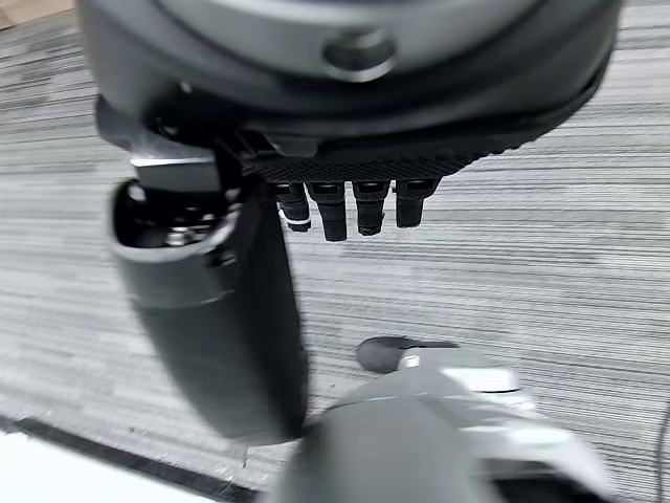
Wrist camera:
**Question:** How much is the distance from point (271, 157) to point (278, 266)? (Unit: m) Roughly is fine.
**Answer:** 0.02 m

**Question:** How much is the distance from point (417, 261) to point (294, 447)?
Options: 0.75 m | 0.31 m | 0.20 m | 0.49 m
**Answer:** 0.49 m

**Question:** How much is the distance from point (262, 265) to point (575, 332)?
Options: 1.26 m | 0.59 m
**Answer:** 0.59 m

**Question:** Tell me: point (575, 332) or point (278, 266), which is nearer the camera?
Options: point (278, 266) | point (575, 332)
**Answer:** point (278, 266)

**Question:** Pick the farther one: point (262, 265) or point (314, 440).
Options: point (262, 265) | point (314, 440)
**Answer:** point (314, 440)

**Question:** Depth to point (271, 157), please.
Options: 0.14 m | 0.06 m
**Answer:** 0.06 m

